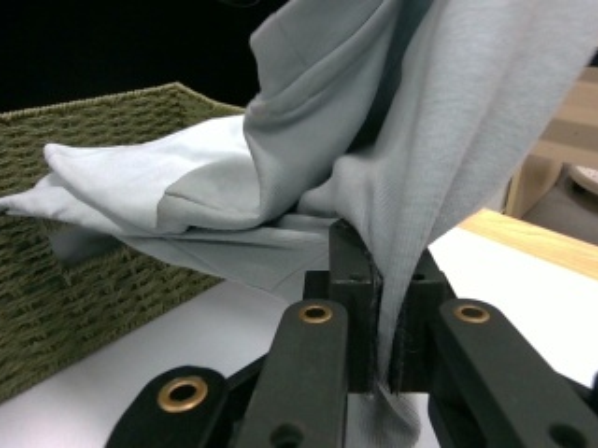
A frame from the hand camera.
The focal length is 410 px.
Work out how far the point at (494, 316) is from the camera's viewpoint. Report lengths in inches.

2.7 inches.

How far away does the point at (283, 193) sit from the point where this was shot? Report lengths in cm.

14.3 centimetres.

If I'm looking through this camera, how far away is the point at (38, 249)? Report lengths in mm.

259 millimetres.

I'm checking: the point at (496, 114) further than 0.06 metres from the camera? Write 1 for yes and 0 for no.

1

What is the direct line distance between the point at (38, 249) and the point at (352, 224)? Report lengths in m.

0.231 metres.

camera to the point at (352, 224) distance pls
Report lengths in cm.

10.5 centimetres.

